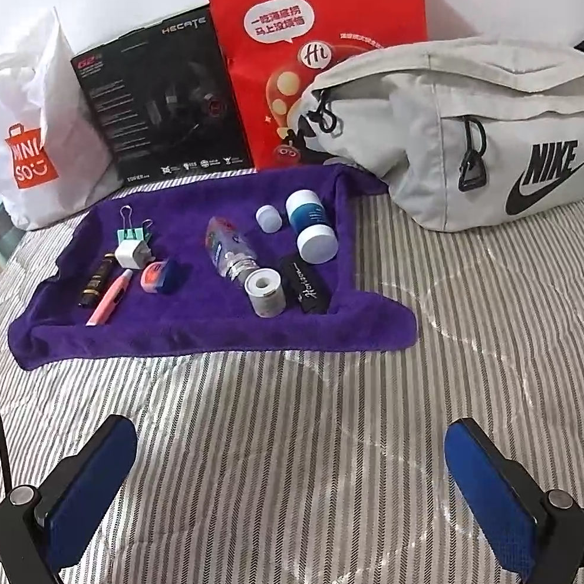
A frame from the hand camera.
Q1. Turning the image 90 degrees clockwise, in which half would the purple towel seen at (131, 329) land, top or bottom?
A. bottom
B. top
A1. B

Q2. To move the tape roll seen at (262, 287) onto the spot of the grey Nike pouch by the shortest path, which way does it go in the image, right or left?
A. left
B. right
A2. B

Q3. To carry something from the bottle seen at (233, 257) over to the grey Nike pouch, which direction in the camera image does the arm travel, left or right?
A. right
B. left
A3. A

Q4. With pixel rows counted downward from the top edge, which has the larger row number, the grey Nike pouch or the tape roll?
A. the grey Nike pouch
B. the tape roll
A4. B

